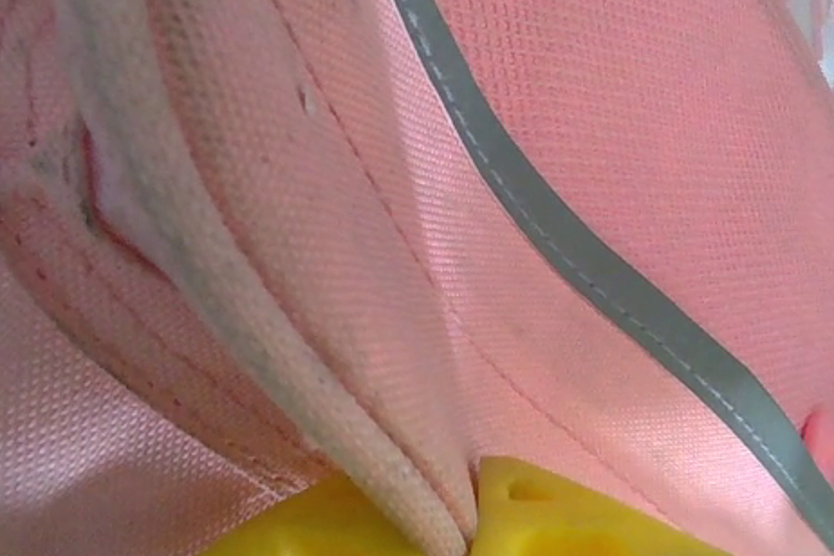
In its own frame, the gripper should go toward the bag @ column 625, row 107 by 32 millimetres to the right and 35 millimetres up.
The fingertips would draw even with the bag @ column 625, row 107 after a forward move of 63 millimetres.
